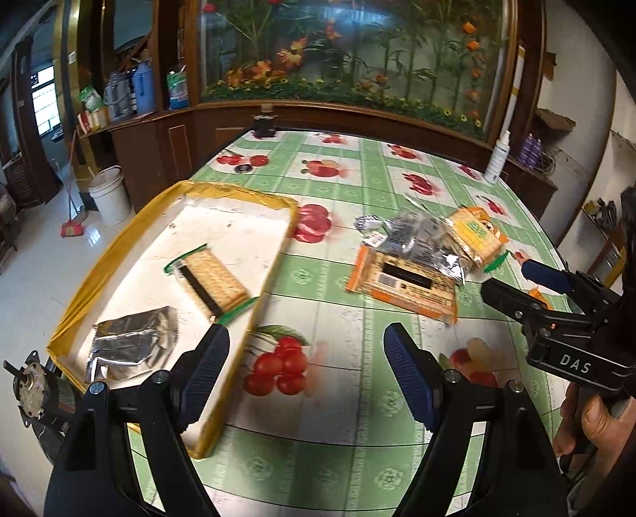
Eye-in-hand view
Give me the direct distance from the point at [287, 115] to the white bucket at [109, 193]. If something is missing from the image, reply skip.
53.6 inches
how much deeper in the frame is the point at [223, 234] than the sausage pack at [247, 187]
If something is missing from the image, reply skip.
skip
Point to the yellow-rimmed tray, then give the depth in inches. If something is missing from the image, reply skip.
[95, 274], 7.5 inches
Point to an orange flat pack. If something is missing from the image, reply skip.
[402, 284]
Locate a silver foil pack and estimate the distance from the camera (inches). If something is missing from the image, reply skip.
[127, 346], 6.3 inches
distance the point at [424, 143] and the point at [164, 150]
That's roughly 59.3 inches.
